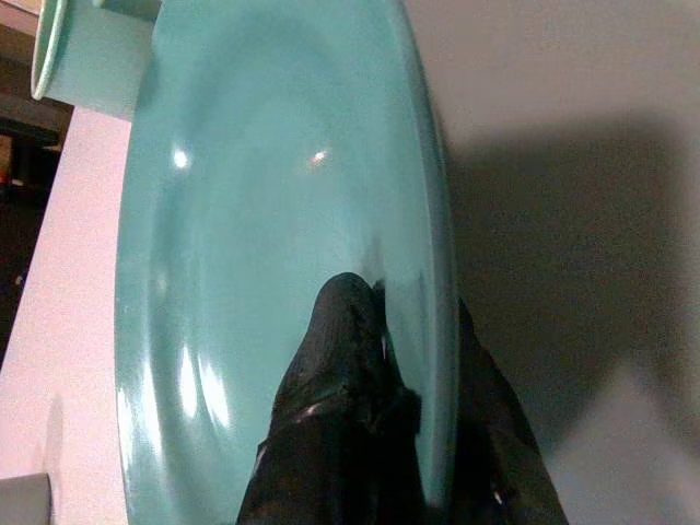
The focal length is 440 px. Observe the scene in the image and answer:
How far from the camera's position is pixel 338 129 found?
10.9 centimetres

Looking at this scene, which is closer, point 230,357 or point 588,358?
point 588,358

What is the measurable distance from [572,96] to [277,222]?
86 millimetres

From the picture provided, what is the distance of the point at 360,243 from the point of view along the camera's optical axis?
104 millimetres

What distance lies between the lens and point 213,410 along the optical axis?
0.575ft

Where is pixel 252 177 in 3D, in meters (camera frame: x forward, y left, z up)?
(0.152, 0.033, 0.027)

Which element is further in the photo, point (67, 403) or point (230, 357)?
point (67, 403)

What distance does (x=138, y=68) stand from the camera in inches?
7.47

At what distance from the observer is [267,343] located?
0.14 metres

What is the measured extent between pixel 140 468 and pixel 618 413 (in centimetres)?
17.5

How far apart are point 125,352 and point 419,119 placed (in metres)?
0.19

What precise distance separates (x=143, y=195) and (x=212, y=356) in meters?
0.08

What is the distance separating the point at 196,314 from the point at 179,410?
4.1cm

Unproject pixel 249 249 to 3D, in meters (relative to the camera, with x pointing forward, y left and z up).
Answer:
(0.153, 0.034, 0.003)

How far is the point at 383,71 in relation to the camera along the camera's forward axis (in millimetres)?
64

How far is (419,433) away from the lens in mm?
62

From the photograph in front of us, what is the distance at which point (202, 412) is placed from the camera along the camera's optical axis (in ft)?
0.59

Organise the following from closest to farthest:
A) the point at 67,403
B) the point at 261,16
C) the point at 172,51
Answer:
the point at 261,16, the point at 172,51, the point at 67,403

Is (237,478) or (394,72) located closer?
(394,72)

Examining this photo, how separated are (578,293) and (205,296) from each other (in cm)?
14.5

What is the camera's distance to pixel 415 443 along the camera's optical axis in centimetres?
6.3

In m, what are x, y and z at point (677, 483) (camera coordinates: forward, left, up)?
(0.079, -0.059, -0.041)

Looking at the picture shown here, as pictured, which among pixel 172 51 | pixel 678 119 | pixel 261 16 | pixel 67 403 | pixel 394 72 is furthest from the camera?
pixel 67 403
